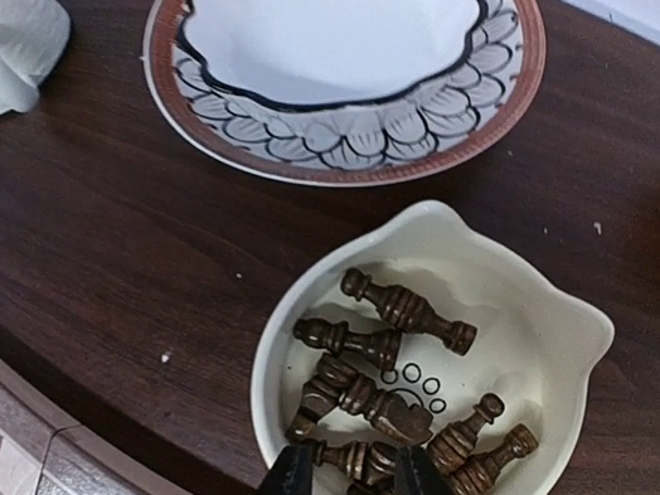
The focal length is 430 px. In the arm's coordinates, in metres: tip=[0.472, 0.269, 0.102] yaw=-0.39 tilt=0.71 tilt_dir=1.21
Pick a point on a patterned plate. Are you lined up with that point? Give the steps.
Patterned plate: pixel (189, 103)
Spot straight below the gripper: (357, 426)
Error right in the picture ≈ -0.077 m
Error up in the picture ≈ 0.142 m
Picture right, in the arm's axes = (cos(yaw), sin(yaw)) = (cos(-0.39), sin(-0.39)) = (0.925, -0.380)
Picture up, in the arm's axes = (-sin(yaw), cos(yaw)) = (0.380, 0.925)
Move = error right × picture right + error up × picture up = -0.077 × (0.925, -0.380) + 0.142 × (0.380, 0.925) = (-0.017, 0.161) m
New position = tip + move = (0.472, 0.269) + (-0.017, 0.161) = (0.455, 0.430) m
Length of the move = √((-0.017)² + 0.161²) = 0.162 m
Lined up (within 0.02 m)? 0.162 ≥ 0.02, so no
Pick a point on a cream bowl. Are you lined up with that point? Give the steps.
Cream bowl: pixel (547, 318)
Spot straight below the gripper: (357, 426)
Error right in the picture ≈ 0.074 m
Error up in the picture ≈ 0.039 m
Picture right, in the arm's axes = (cos(yaw), sin(yaw)) = (cos(-0.39), sin(-0.39)) = (0.925, -0.380)
Picture up, in the arm's axes = (-sin(yaw), cos(yaw)) = (0.380, 0.925)
Move = error right × picture right + error up × picture up = 0.074 × (0.925, -0.380) + 0.039 × (0.380, 0.925) = (0.083, 0.008) m
New position = tip + move = (0.472, 0.269) + (0.083, 0.008) = (0.555, 0.277) m
Length of the move = √(0.083² + 0.008²) = 0.083 m
Lined up (within 0.02 m)? 0.083 ≥ 0.02, so no
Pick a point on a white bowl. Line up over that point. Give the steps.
White bowl: pixel (328, 15)
Spot straight below the gripper: (357, 426)
Error right in the picture ≈ -0.012 m
Error up in the picture ≈ 0.203 m
Picture right, in the arm's axes = (cos(yaw), sin(yaw)) = (cos(-0.39), sin(-0.39)) = (0.925, -0.380)
Picture up, in the arm's axes = (-sin(yaw), cos(yaw)) = (0.380, 0.925)
Move = error right × picture right + error up × picture up = -0.012 × (0.925, -0.380) + 0.203 × (0.380, 0.925) = (0.066, 0.192) m
New position = tip + move = (0.472, 0.269) + (0.066, 0.192) = (0.538, 0.461) m
Length of the move = √(0.066² + 0.192²) = 0.203 m
Lined up before moving (within 0.02 m)? 0.203 ≥ 0.02, so no
